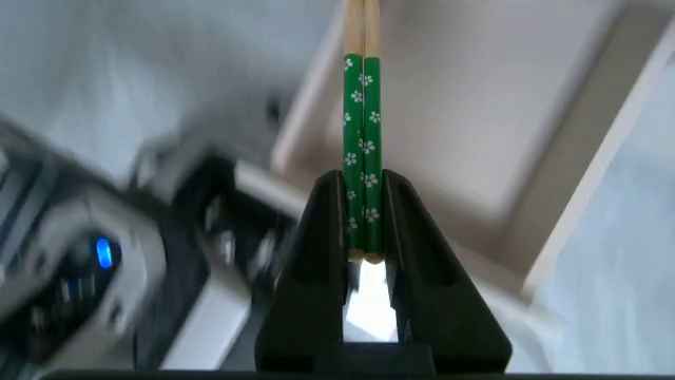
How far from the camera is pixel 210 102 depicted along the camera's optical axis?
962 mm

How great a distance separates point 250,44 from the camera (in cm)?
93.9

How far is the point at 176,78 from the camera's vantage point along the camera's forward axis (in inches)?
38.30

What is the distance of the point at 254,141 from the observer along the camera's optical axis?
3.113 ft

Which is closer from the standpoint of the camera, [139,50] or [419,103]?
[419,103]

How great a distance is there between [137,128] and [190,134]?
16.8 centimetres

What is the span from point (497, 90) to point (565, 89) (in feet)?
0.324

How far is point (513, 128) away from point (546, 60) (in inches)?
4.16

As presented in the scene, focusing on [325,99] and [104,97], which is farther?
[104,97]

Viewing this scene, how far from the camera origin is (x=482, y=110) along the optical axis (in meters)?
0.537

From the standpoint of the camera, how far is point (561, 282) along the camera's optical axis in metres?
0.893

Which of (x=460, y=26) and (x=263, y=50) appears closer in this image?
(x=460, y=26)

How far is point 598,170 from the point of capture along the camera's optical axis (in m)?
0.379

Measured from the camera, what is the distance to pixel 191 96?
970 mm

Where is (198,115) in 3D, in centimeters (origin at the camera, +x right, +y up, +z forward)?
(-38.4, 20.8, 96.9)

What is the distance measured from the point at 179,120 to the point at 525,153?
2.853ft

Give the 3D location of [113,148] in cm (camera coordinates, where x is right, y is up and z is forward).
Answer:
(-65.6, 12.3, 101.6)

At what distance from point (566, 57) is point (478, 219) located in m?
0.266

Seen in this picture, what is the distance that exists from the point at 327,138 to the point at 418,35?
0.214 m

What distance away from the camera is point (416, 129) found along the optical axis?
55.4 centimetres

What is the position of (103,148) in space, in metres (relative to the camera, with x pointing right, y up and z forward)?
(-0.687, 0.124, 1.021)
